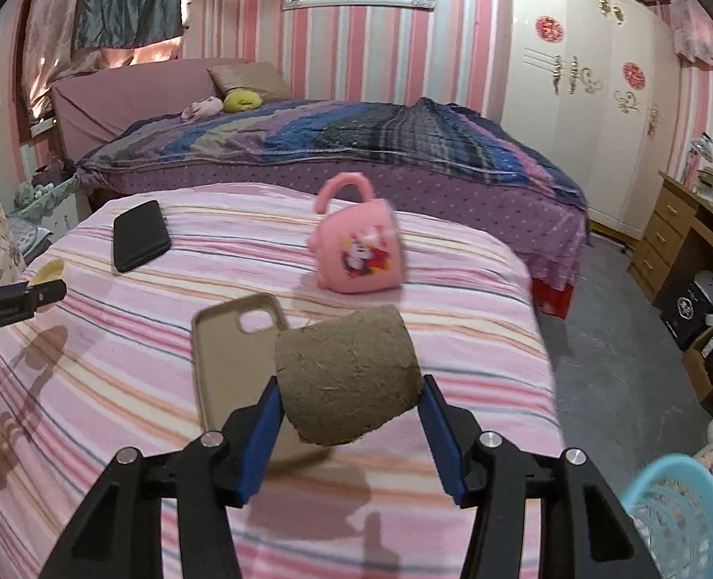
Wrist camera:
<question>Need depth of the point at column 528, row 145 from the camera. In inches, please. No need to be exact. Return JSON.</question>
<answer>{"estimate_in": 67}</answer>
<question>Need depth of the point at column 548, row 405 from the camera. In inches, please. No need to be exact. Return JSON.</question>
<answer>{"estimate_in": 7}</answer>
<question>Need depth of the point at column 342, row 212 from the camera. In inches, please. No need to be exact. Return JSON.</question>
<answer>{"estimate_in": 10}</answer>
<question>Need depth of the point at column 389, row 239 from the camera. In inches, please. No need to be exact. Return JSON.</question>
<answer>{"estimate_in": 9}</answer>
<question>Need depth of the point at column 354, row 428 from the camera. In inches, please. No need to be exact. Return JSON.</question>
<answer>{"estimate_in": 4}</answer>
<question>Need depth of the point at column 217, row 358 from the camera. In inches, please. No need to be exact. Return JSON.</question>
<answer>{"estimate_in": 8}</answer>
